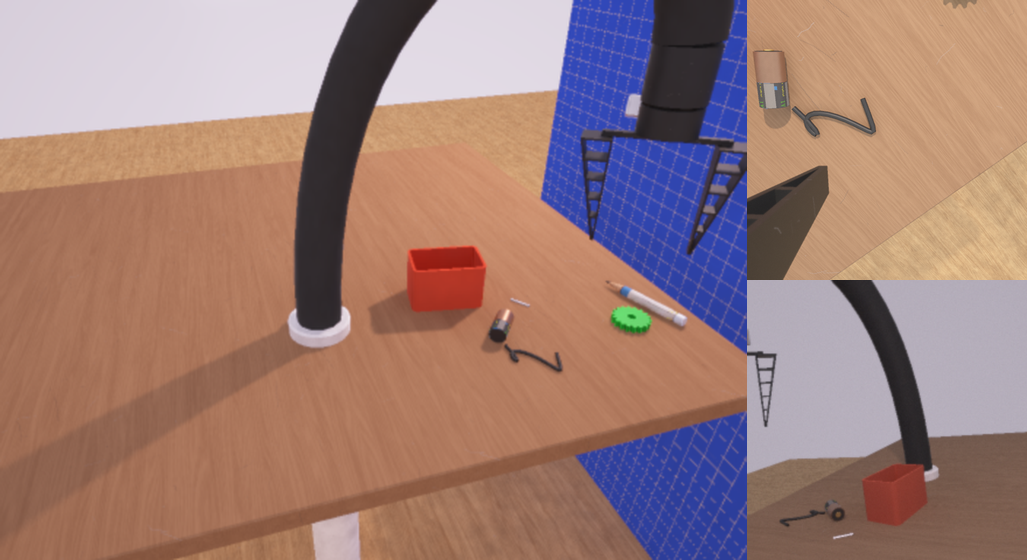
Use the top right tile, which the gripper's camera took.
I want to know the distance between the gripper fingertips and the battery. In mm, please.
213 millimetres
